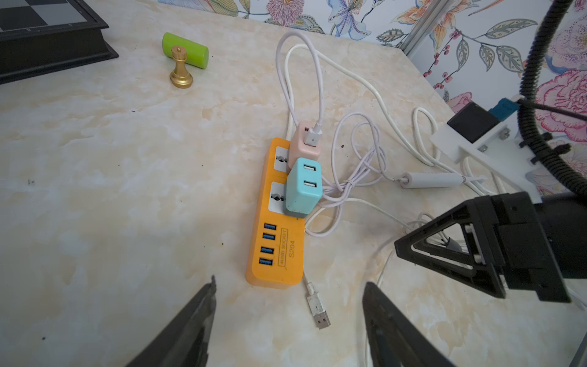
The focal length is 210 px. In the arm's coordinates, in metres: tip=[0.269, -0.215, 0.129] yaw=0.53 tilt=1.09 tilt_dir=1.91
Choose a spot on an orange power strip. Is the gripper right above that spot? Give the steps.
Orange power strip: at (276, 254)
Going straight down, the gripper lands at: (248, 310)
Error right in the image ≈ 0.017 m
Error up in the image ≈ 0.040 m
Image right, in the arm's axes = (cos(yaw), sin(yaw)) = (cos(0.53), sin(0.53)) = (0.863, 0.506)
Image up, in the arm's axes = (-sin(yaw), cos(yaw)) = (-0.506, 0.863)
Move = error right × image right + error up × image up = 0.017 × (0.863, 0.506) + 0.040 × (-0.506, 0.863) = (-0.006, 0.043) m
Goal = tip + move = (0.269, -0.215) + (-0.006, 0.043) = (0.263, -0.172) m
Distance to move = √((-0.006)² + 0.043²) = 0.043 m
Lined up (within 0.02 m)? 0.043 ≥ 0.02, so no
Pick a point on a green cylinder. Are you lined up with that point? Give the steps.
Green cylinder: at (196, 50)
Going straight down, the gripper lands at: (248, 310)
Error right in the image ≈ -0.112 m
Error up in the image ≈ 0.301 m
Image right, in the arm's axes = (cos(yaw), sin(yaw)) = (cos(0.53), sin(0.53)) = (0.863, 0.506)
Image up, in the arm's axes = (-sin(yaw), cos(yaw)) = (-0.506, 0.863)
Move = error right × image right + error up × image up = -0.112 × (0.863, 0.506) + 0.301 × (-0.506, 0.863) = (-0.249, 0.203) m
Goal = tip + move = (0.269, -0.215) + (-0.249, 0.203) = (0.020, -0.012) m
Distance to move = √((-0.249)² + 0.203²) = 0.321 m
Lined up (within 0.02 m)? 0.321 ≥ 0.02, so no
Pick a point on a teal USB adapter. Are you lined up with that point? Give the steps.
Teal USB adapter: at (304, 177)
Going straight down, the gripper lands at: (248, 310)
Error right in the image ≈ 0.027 m
Error up in the image ≈ 0.092 m
Image right, in the arm's axes = (cos(yaw), sin(yaw)) = (cos(0.53), sin(0.53)) = (0.863, 0.506)
Image up, in the arm's axes = (-sin(yaw), cos(yaw)) = (-0.506, 0.863)
Move = error right × image right + error up × image up = 0.027 × (0.863, 0.506) + 0.092 × (-0.506, 0.863) = (-0.023, 0.093) m
Goal = tip + move = (0.269, -0.215) + (-0.023, 0.093) = (0.246, -0.122) m
Distance to move = √((-0.023)² + 0.093²) = 0.096 m
Lined up (within 0.02 m)? 0.096 ≥ 0.02, so no
